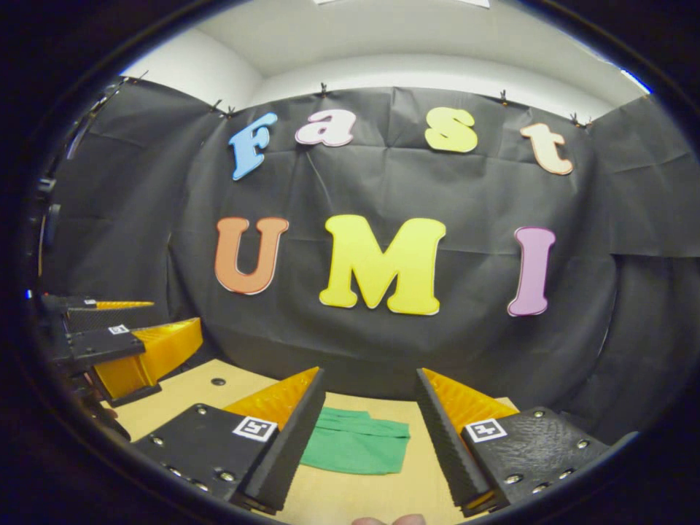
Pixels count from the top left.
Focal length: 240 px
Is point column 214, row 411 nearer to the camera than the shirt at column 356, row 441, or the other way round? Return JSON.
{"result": "point column 214, row 411"}
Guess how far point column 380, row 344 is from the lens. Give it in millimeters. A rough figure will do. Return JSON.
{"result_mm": 425}
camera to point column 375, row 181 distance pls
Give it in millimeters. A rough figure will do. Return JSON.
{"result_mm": 441}
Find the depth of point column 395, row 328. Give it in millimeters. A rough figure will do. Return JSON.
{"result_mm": 420}
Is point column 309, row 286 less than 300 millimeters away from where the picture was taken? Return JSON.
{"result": false}
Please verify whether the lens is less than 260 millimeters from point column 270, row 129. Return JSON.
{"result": false}
